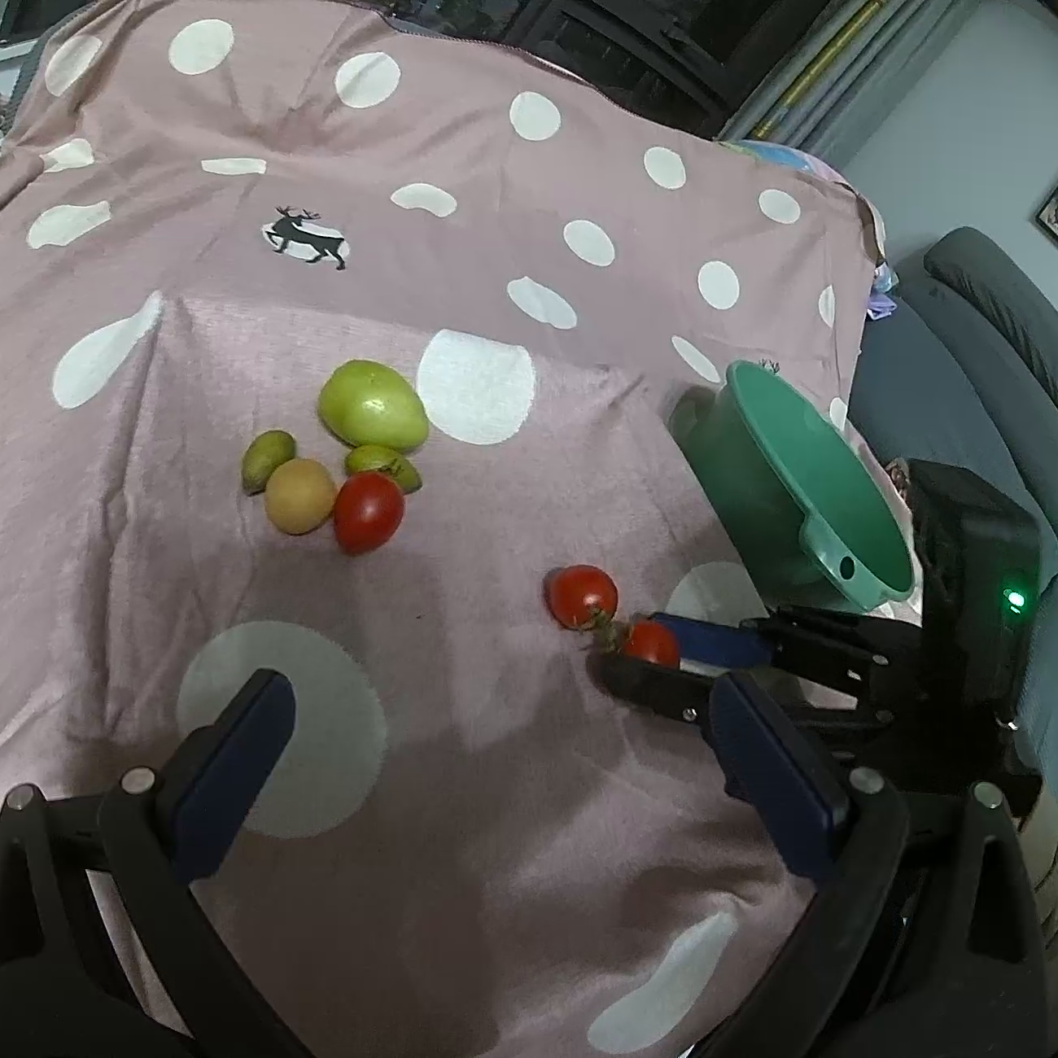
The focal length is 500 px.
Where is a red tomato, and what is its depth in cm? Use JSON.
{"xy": [369, 504], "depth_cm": 17.1}
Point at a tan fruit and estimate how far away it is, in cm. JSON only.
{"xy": [296, 501], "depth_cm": 16.3}
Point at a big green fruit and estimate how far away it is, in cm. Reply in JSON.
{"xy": [369, 402], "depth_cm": 19.3}
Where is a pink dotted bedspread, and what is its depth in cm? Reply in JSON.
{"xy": [477, 857], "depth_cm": 13.4}
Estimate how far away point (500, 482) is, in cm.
24.0
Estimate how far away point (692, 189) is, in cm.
53.3
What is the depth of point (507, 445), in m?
0.257
